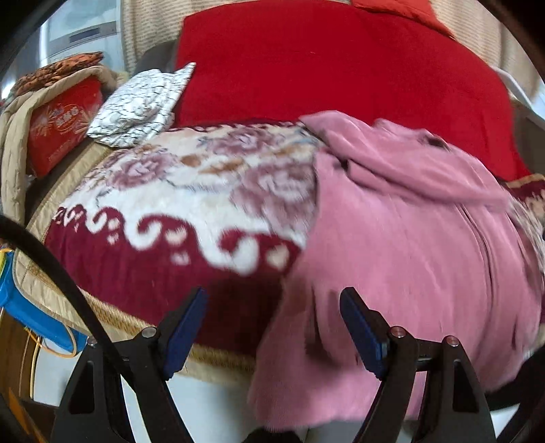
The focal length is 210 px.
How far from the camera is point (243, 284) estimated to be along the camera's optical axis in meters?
0.16

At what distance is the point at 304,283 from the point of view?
0.438ft

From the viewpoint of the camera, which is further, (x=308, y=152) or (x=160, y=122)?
(x=160, y=122)

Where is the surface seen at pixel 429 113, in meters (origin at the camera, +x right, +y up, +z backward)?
(0.453, 0.343, -0.388)

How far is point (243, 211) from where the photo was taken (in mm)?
203

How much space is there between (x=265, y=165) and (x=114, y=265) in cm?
22.1

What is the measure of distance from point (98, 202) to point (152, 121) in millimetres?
318

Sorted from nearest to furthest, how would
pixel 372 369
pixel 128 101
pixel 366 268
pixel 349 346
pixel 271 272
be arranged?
pixel 372 369 → pixel 349 346 → pixel 366 268 → pixel 271 272 → pixel 128 101

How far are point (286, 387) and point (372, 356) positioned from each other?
7.4cm

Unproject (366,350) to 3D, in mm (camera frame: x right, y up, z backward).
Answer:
(39, -48, -69)

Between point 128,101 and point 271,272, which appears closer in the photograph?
point 271,272

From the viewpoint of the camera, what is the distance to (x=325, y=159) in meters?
0.22

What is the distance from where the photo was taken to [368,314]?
0.08 m

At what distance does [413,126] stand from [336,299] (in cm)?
55.9

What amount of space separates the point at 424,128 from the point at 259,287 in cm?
60.0

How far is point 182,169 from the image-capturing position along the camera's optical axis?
0.900 ft

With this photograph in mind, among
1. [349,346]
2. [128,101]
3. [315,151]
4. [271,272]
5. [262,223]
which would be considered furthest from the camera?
[128,101]

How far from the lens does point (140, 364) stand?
0.169ft

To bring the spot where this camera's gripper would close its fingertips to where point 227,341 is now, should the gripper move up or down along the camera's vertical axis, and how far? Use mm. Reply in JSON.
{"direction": "down", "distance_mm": 52}

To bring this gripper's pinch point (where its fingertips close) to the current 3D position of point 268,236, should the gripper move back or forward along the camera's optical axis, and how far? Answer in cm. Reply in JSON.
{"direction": "forward", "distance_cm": 5.1}

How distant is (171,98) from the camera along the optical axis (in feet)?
1.50

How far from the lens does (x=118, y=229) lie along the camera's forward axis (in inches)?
7.94

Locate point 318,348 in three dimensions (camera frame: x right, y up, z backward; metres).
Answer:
(0.031, -0.073, -0.117)

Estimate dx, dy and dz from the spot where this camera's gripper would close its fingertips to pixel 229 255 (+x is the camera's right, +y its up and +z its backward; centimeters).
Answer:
(-3.5, 1.7, -4.5)

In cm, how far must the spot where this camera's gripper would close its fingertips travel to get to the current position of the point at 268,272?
3.4

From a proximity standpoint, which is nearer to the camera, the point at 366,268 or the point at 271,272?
the point at 366,268

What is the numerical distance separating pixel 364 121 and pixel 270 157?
1.133 feet
